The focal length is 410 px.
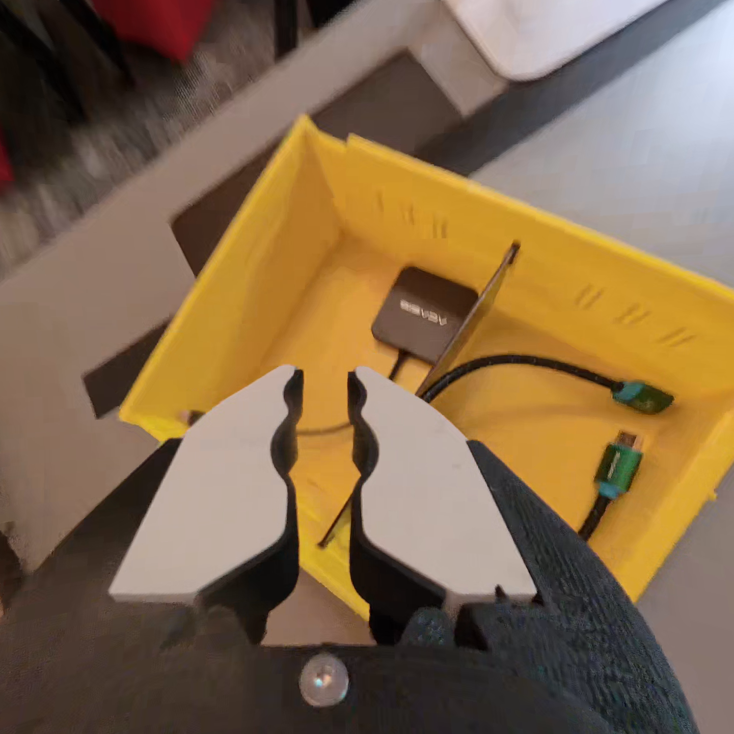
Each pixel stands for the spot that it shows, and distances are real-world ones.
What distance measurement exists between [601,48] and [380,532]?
41.0 cm

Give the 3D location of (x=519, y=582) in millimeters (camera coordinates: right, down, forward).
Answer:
(24, 35, 66)

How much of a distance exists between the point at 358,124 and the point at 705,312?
290 millimetres

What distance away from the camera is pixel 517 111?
0.343m

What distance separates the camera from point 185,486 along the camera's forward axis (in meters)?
0.077

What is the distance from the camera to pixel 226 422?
9.6 cm

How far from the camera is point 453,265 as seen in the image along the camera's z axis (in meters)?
0.293

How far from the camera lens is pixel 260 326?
0.306 meters

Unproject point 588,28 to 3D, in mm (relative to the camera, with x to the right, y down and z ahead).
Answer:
(158, -245, 341)

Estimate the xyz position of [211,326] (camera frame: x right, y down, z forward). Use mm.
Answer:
(-103, -26, 260)

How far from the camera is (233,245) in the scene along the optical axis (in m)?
0.245

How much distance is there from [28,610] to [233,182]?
15.31 inches

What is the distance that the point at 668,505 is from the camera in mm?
227

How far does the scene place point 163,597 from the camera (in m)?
0.057

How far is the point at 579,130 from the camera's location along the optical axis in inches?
13.04

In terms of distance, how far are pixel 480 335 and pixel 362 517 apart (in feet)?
0.829
